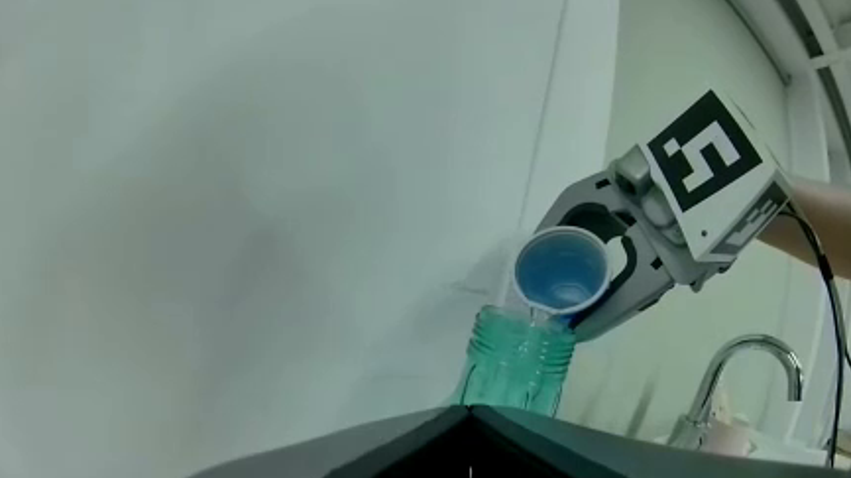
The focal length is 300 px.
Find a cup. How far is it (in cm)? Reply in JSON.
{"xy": [561, 278], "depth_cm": 23.8}
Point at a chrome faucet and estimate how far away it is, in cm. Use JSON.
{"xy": [710, 384], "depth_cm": 35.3}
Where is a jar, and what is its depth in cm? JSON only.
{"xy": [515, 360], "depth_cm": 15.5}
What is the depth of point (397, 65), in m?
0.25
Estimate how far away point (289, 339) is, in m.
0.23
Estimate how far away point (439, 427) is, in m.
0.09
